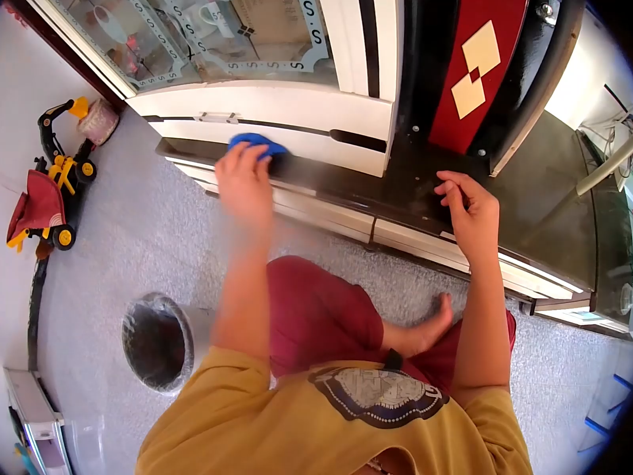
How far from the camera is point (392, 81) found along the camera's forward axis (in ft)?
0.65

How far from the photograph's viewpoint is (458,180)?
0.29m

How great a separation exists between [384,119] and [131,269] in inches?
42.93

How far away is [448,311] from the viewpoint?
57.7 centimetres

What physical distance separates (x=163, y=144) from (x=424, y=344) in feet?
2.83

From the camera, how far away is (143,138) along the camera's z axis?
1.08m

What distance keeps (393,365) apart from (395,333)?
179mm

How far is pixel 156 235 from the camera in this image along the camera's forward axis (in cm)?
85.7

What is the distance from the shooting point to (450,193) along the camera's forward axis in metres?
0.30

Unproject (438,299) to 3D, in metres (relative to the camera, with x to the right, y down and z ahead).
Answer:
(0.364, 0.182, 0.644)

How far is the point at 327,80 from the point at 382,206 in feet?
0.78

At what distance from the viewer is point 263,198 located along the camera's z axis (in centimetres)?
35.6

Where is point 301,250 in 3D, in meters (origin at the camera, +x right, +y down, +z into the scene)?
(-0.045, 0.039, 0.746)

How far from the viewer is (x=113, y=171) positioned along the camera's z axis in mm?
1057

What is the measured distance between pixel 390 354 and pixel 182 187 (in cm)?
96.9

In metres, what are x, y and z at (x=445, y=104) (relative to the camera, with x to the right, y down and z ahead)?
(0.184, -0.183, 0.270)

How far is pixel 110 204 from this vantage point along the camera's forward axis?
981 mm
